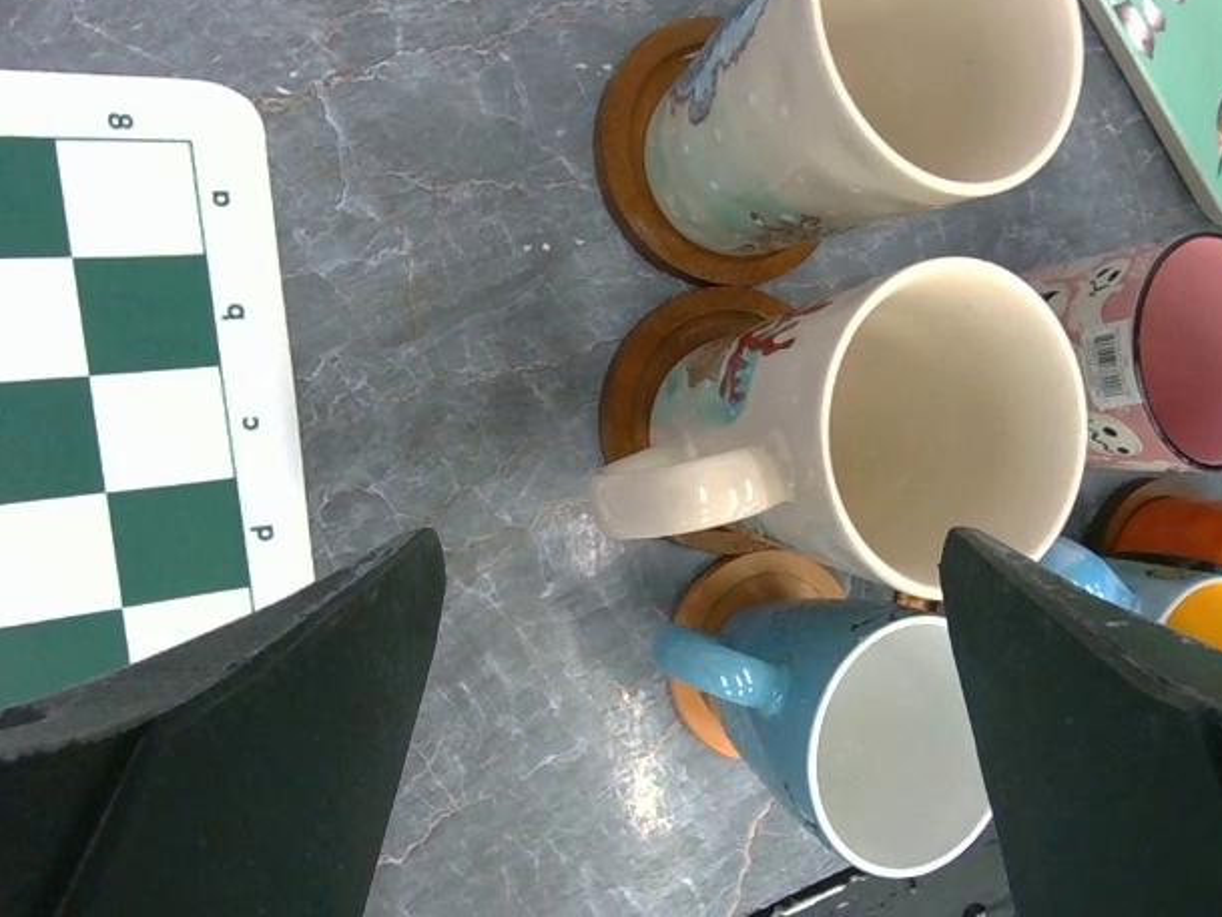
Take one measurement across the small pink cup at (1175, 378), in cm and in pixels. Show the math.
Physical span ≈ 8.0 cm
Endpoints: (1143, 248), (1198, 468)
Span in pixels = √((1198 − 1143)² + (468 − 248)²) = 227 px
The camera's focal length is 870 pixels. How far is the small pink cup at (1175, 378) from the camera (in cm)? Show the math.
Distance = focal length × physical span / span in pixels = 870 × 8.0 / 227 = 30.7 cm
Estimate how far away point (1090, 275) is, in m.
0.31
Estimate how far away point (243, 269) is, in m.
0.29
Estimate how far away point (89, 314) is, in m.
0.27
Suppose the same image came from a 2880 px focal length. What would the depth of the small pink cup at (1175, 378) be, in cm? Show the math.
Distance = focal length × physical span / span in pixels = 2880 × 8.0 / 227 = 101.5 cm
